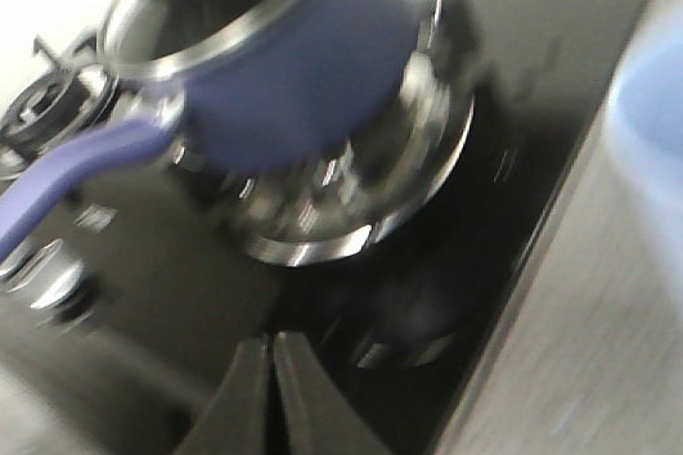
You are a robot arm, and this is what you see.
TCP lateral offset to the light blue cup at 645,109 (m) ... 0.129 to the right
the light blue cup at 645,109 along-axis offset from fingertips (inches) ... 4.7
